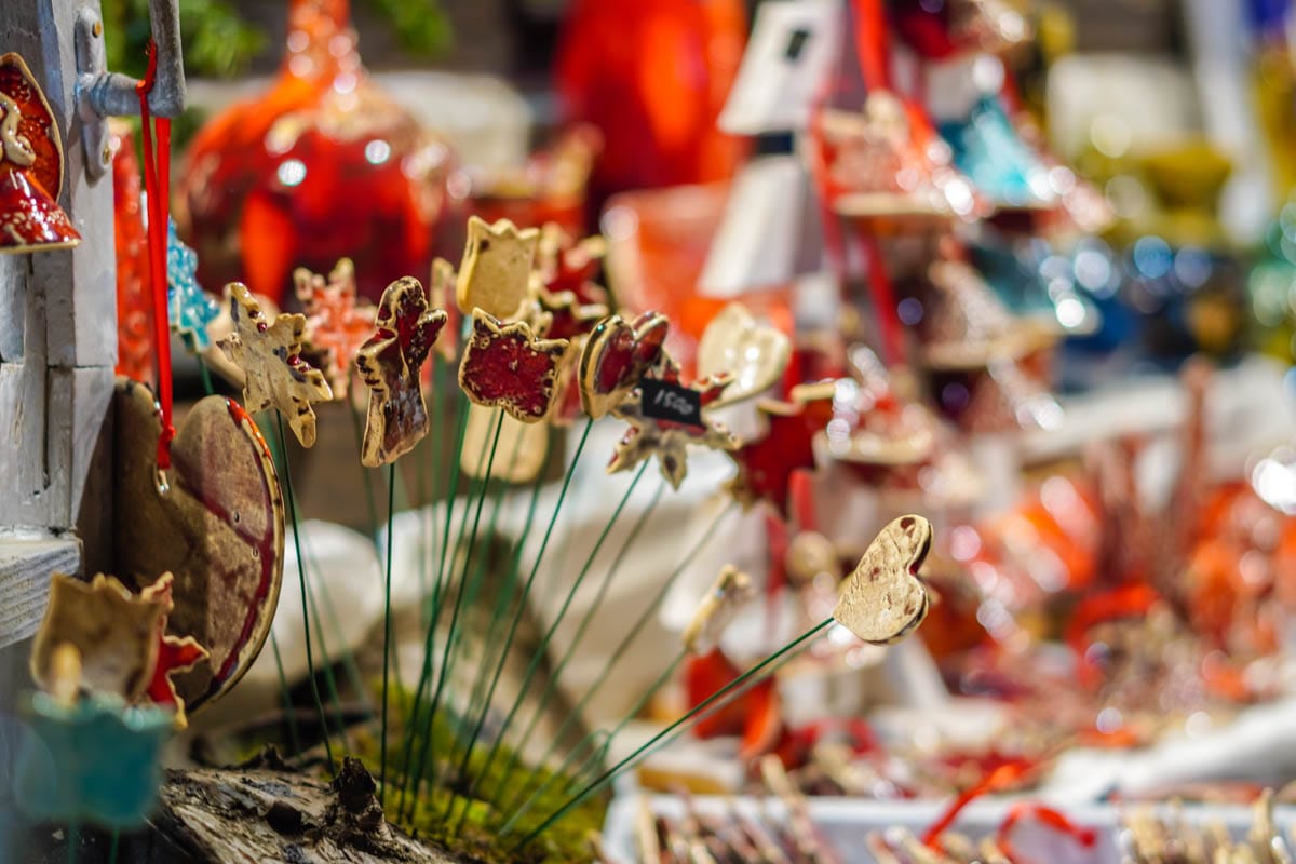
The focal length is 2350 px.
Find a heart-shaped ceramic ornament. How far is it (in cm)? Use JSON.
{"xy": [201, 528], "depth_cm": 73.1}
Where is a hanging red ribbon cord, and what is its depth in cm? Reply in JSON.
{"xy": [158, 253], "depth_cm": 74.0}
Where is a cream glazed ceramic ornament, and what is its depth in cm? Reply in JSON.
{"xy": [273, 363], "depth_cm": 68.6}
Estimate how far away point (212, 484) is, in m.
0.723
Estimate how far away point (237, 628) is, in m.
0.714
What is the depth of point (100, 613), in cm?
60.9
